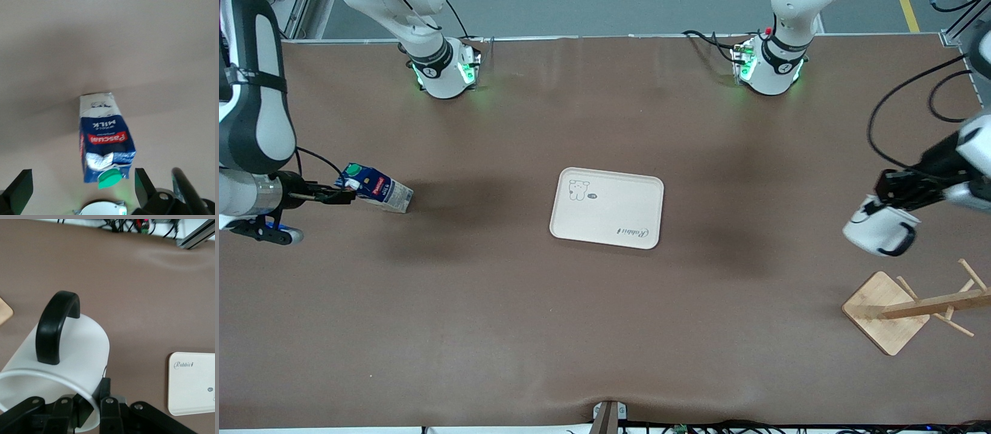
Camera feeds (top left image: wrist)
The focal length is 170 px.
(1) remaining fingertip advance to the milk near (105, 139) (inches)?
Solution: 3.2in
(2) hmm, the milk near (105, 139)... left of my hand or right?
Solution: right
